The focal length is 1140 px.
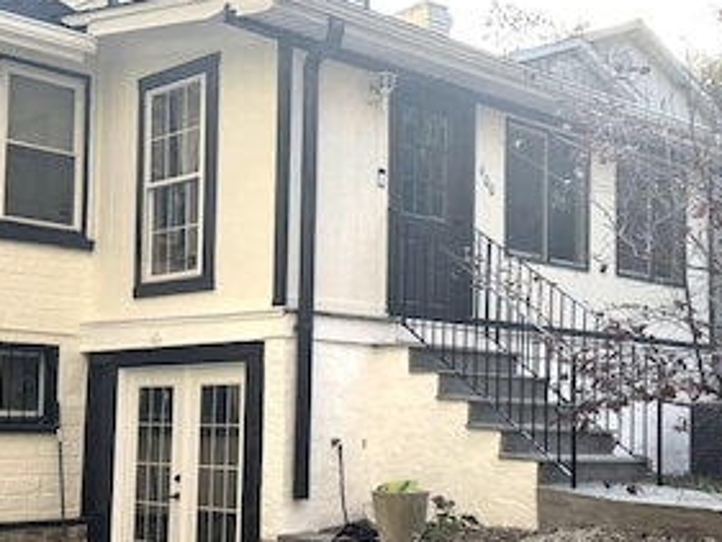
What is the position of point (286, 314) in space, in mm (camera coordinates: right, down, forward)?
(-526, 311, 8021)

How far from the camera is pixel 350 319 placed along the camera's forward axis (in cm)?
846

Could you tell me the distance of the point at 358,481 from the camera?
8245 mm

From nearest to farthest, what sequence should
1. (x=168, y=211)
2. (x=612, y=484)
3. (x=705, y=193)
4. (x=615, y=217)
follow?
1. (x=705, y=193)
2. (x=612, y=484)
3. (x=168, y=211)
4. (x=615, y=217)

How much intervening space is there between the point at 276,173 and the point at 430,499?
2.56 meters

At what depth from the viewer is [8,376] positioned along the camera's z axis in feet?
30.4

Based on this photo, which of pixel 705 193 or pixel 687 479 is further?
pixel 687 479

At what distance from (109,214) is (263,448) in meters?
2.83

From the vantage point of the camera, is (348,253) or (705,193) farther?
(348,253)

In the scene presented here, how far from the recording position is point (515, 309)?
9725mm

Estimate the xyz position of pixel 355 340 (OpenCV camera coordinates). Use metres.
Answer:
(-0.04, 0.52, 8.45)

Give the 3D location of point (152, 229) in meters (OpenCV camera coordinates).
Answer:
(-1.69, -0.33, 9.28)

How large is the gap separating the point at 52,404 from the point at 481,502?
385cm

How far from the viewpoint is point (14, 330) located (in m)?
9.22

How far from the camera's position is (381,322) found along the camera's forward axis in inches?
342

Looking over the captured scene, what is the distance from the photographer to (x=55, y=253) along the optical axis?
9.58 meters

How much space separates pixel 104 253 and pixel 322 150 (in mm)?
2372

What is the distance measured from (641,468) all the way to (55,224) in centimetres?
516

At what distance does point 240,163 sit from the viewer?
8519mm

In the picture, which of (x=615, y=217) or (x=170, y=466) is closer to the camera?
(x=170, y=466)

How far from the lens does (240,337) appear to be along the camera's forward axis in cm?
829

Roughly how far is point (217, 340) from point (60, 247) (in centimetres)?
197

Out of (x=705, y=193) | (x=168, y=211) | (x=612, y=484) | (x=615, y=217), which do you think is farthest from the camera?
(x=615, y=217)
